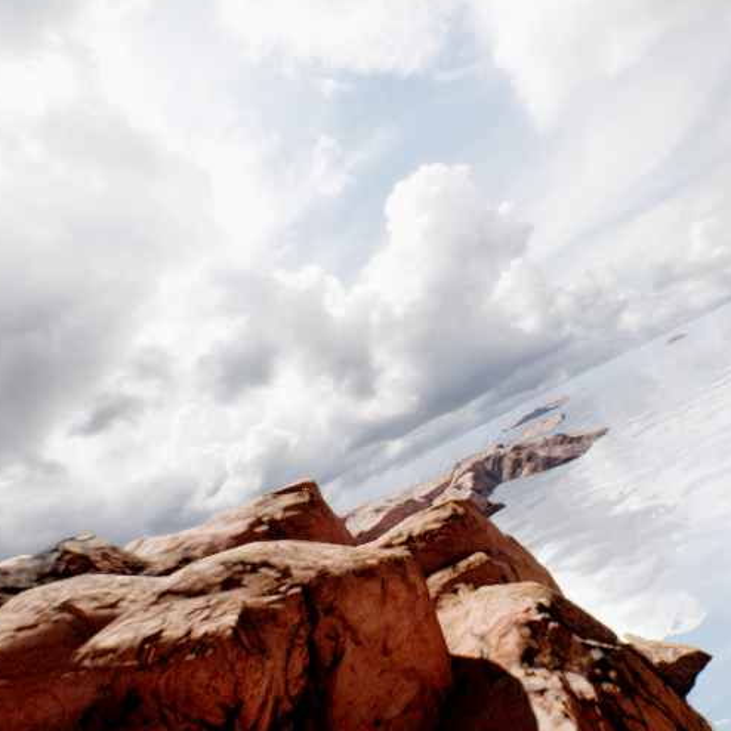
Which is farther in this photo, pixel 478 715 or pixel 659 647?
pixel 659 647

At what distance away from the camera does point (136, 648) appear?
1817cm

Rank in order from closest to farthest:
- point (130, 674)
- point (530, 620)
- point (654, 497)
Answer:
point (130, 674) < point (530, 620) < point (654, 497)

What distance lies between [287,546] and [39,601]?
1176 cm

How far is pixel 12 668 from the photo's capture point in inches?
696

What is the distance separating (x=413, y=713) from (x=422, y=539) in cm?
2191

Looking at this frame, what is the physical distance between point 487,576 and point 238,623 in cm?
2679

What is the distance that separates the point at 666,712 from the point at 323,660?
17656 millimetres

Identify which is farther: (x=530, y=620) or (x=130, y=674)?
(x=530, y=620)

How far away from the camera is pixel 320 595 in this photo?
22.7 m

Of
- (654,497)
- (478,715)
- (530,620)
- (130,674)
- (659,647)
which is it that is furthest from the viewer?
(654,497)

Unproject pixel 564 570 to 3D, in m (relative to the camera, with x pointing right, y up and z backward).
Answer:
(28.86, -30.11, -65.96)

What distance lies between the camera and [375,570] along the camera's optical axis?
25329 mm

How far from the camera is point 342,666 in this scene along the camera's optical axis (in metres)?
21.4

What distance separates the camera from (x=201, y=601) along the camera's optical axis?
21.0m

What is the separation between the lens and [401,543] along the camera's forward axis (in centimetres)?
4335

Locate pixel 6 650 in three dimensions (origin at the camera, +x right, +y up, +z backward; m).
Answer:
(-13.89, -11.20, -18.26)

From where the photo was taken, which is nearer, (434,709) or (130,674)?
(130,674)

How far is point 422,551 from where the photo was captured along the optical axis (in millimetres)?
42915

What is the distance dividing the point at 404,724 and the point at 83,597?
15867mm

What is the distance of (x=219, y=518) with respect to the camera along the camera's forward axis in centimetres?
3321

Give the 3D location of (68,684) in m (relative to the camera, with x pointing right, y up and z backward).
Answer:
(-10.85, -11.82, -17.10)

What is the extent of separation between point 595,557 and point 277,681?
61.2m
